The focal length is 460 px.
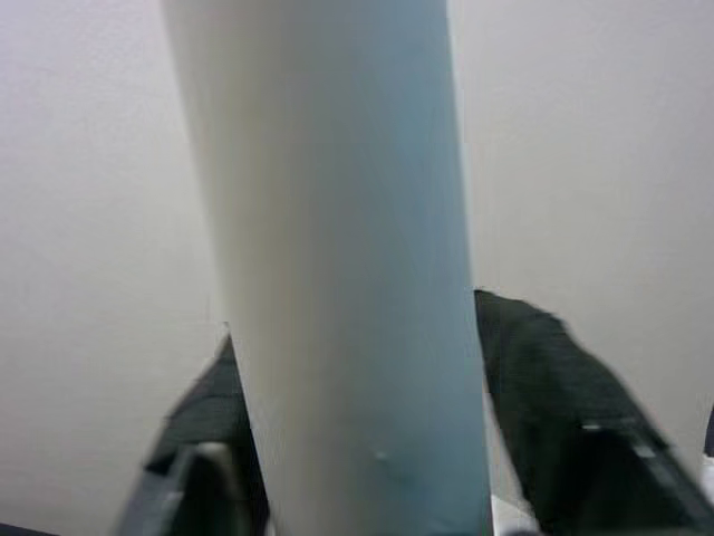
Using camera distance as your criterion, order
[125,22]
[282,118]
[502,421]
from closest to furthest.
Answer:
[282,118] < [502,421] < [125,22]

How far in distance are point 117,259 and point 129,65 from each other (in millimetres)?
170

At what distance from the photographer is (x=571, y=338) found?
76 millimetres

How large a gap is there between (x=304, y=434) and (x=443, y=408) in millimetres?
18

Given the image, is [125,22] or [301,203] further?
[125,22]

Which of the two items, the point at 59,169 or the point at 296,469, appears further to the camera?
the point at 59,169

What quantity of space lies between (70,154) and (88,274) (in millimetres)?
107

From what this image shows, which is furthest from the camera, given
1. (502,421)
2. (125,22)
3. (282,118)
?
(125,22)

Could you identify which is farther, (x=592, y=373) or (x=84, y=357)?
(x=84, y=357)

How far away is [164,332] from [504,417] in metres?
0.420

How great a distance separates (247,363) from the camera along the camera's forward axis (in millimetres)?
59

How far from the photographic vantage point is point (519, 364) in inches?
2.96

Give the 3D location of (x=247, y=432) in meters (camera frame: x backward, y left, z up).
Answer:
(-0.063, 0.015, -0.023)

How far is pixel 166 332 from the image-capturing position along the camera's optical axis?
0.441 meters

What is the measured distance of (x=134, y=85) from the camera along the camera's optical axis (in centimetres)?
38.9

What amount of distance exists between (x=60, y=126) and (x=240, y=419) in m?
0.428

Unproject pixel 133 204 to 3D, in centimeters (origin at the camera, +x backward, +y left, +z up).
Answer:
(-41.1, 20.3, 5.8)

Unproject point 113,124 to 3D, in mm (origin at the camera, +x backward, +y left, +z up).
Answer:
(-394, 213, 125)

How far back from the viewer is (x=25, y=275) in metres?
0.412

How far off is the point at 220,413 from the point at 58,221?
0.427 meters

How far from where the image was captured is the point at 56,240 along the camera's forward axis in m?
0.409

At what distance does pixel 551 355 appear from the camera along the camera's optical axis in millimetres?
70

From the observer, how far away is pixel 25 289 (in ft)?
1.361
